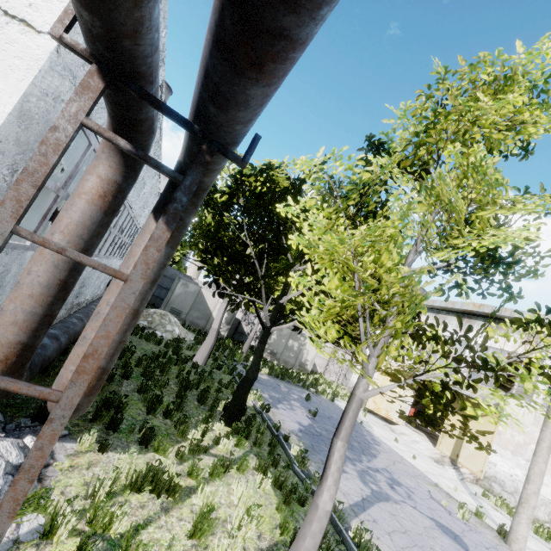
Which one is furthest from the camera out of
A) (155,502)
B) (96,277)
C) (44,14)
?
(96,277)

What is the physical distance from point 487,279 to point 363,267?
3157 mm

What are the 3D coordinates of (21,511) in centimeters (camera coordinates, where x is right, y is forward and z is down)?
(-308, 335, 287)

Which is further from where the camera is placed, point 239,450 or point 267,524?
point 239,450

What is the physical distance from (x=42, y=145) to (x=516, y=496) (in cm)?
2243

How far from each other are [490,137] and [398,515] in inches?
386

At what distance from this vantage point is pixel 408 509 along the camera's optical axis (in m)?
8.60

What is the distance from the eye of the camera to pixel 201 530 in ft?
13.8

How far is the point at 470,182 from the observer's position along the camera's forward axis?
4.49 meters

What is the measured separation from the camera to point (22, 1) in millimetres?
2998

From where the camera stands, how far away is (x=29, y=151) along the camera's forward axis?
3.66m

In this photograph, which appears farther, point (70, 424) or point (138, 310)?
point (70, 424)

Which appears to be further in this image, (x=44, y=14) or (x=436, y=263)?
(x=436, y=263)

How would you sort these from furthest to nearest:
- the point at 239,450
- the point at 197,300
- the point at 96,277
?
1. the point at 197,300
2. the point at 96,277
3. the point at 239,450

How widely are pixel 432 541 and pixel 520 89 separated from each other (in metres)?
10.5

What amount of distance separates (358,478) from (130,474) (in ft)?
24.9

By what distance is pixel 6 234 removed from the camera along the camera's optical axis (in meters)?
2.08

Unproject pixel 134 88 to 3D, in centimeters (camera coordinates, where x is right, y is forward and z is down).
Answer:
(-121, 237, -161)

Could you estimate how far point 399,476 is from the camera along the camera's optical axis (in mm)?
11078

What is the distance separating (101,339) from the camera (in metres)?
2.35

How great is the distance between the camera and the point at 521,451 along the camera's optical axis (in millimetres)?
14828

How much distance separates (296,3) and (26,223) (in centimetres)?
1187

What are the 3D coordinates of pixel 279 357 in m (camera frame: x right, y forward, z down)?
(0.35, 24.56, 7.33)
